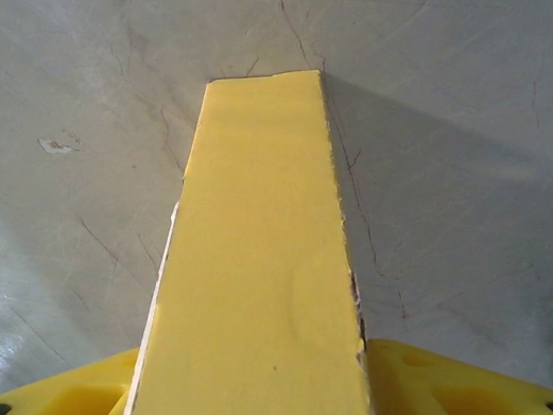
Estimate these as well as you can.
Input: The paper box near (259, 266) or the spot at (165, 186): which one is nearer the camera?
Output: the paper box near (259, 266)
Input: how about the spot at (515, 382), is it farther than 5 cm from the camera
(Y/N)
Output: Y
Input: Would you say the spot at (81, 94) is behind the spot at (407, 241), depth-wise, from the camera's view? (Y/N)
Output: N
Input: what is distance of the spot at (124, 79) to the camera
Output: roughly 11.1 cm
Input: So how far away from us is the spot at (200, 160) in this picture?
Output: roughly 8.9 cm
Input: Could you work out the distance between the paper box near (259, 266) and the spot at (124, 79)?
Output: roughly 7.2 cm
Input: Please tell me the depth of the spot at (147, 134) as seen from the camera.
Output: roughly 12.4 cm
